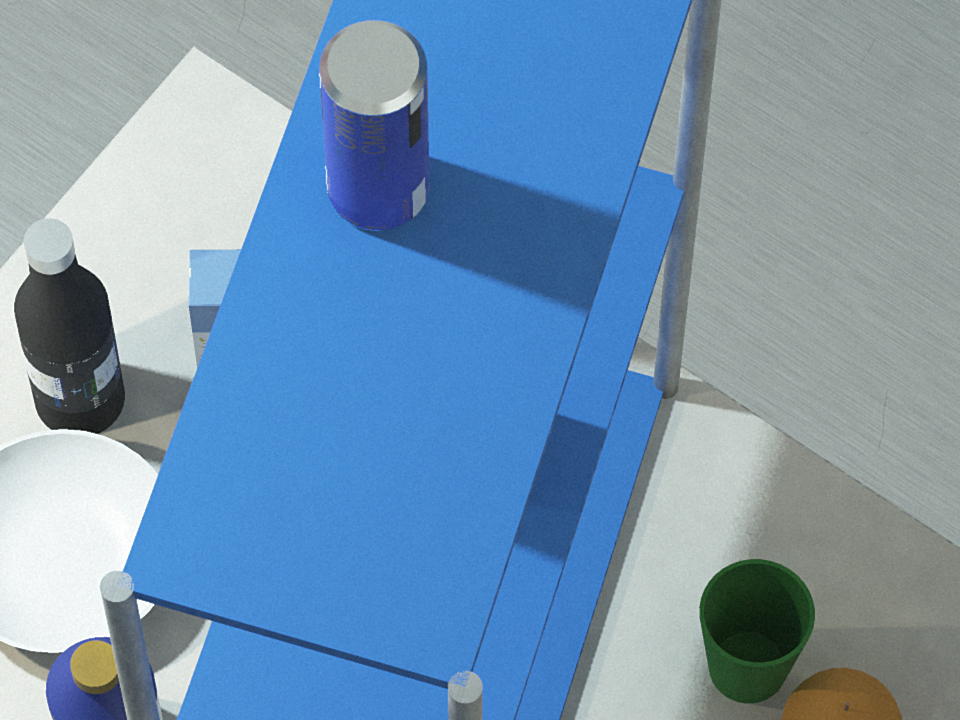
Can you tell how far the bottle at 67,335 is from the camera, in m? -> Close to 2.63 metres.
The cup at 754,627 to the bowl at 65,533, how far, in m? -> Estimated: 0.45 metres.
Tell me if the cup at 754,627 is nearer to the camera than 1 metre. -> No
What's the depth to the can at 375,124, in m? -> Around 2.06 metres.
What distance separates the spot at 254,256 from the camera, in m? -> Roughly 2.17 metres from the viewpoint.
